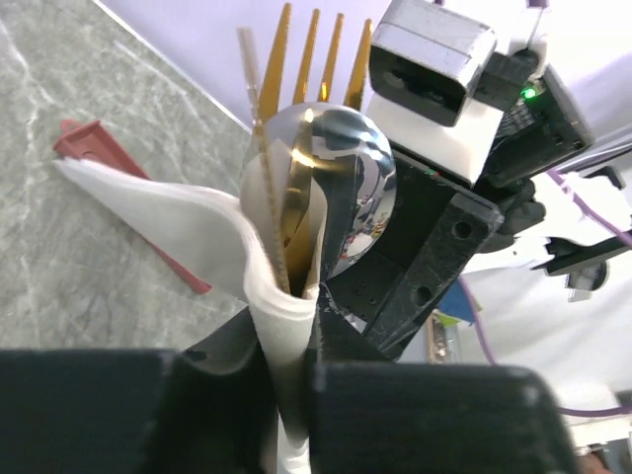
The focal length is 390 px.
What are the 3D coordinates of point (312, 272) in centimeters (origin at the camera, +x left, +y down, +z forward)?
(0.1, 0.9, 10.6)

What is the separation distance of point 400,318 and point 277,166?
0.342ft

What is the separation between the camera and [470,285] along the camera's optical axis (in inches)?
47.89

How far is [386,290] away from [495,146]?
112mm

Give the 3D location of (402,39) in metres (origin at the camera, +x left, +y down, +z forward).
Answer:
(-0.032, -0.073, 0.139)

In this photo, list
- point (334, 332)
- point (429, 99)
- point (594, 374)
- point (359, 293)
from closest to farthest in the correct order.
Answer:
point (334, 332) → point (429, 99) → point (359, 293) → point (594, 374)

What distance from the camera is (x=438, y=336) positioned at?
2.731 feet

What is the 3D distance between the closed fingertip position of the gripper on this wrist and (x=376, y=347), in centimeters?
4.9

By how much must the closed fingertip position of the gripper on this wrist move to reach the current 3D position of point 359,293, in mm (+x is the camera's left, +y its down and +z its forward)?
(-29, 9, 44)

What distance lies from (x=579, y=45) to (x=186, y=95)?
569mm

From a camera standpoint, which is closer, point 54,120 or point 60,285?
point 60,285

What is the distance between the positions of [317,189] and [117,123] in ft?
1.364

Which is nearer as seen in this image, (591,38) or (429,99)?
(429,99)

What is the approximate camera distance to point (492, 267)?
1.538 feet

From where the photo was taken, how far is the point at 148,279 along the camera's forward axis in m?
0.386

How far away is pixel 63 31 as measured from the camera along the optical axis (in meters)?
0.424

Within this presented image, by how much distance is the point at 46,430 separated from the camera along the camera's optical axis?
0.030 meters

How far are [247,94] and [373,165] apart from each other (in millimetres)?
574

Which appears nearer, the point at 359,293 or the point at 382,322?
the point at 382,322

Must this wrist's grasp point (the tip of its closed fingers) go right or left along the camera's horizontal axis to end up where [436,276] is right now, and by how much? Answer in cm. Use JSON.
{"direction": "right", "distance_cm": 5.9}

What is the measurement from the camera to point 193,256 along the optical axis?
101 millimetres

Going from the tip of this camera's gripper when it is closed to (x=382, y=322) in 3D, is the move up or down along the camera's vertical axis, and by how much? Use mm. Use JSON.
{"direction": "down", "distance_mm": 19}

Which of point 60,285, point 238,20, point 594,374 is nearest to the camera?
point 60,285

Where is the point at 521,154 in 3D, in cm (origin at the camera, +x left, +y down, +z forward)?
(-11.8, -4.9, 21.9)

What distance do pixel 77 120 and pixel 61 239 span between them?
13.5cm

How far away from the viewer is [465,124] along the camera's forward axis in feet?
0.553

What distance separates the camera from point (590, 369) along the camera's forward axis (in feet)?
5.032
